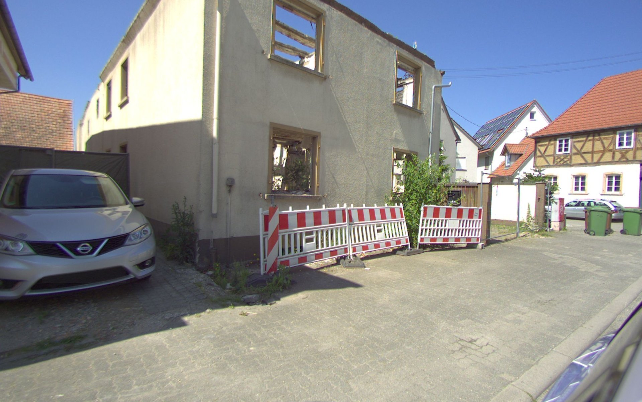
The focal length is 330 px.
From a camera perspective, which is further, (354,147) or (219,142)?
(354,147)

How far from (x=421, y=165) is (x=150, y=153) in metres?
7.08

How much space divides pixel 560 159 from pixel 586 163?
1782 millimetres

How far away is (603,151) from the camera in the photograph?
24255 millimetres

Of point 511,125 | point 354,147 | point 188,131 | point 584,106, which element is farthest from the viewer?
point 511,125

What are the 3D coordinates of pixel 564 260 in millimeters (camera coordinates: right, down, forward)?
(5756, 1407, 7721)

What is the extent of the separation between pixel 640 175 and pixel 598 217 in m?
14.5

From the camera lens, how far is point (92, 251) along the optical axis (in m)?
3.55

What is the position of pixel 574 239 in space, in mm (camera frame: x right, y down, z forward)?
(8623, 1371, 11110)

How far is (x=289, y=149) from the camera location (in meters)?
10.6

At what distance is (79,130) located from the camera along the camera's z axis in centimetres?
2537

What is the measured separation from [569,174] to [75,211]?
1251 inches

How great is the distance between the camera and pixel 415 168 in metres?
9.44

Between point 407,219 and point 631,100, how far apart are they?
85.6 feet

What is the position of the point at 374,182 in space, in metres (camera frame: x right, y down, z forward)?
(1.50, -0.38, 8.62)

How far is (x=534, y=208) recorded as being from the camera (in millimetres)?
14042

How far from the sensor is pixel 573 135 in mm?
25894

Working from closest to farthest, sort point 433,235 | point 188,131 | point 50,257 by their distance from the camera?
point 50,257 → point 188,131 → point 433,235

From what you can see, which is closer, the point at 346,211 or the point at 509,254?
the point at 346,211

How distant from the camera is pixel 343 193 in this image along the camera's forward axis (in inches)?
308

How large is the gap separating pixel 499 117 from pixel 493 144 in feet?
32.7

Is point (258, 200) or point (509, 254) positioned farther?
point (509, 254)

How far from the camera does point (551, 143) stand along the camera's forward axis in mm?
27376
